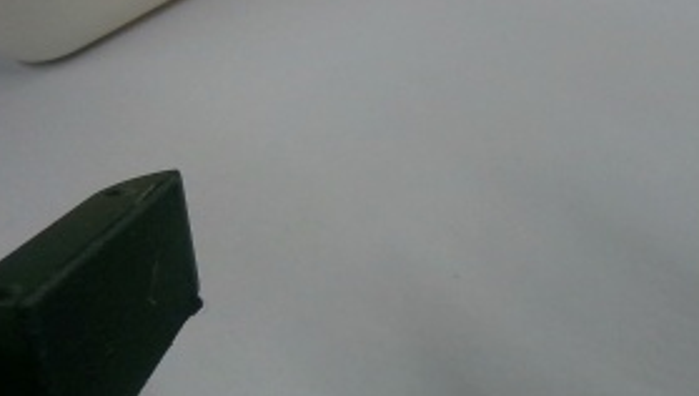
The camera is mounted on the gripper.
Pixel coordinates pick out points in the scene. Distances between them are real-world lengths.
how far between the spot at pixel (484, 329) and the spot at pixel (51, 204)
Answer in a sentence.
The spot at pixel (484, 329) and the spot at pixel (51, 204) are 7.5 inches apart.
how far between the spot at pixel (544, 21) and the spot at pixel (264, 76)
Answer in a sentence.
The spot at pixel (544, 21) and the spot at pixel (264, 76) are 5.9 inches apart.
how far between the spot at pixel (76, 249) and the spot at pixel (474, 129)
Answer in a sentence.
The spot at pixel (76, 249) and the spot at pixel (474, 129) are 7.5 inches apart.
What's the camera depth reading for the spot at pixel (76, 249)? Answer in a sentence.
The depth at the spot at pixel (76, 249) is 2.8 inches.
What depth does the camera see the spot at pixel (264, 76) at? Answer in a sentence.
The estimated depth of the spot at pixel (264, 76) from the camera is 11.3 inches.
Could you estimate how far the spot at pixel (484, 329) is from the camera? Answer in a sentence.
The spot at pixel (484, 329) is at a depth of 6.8 inches.
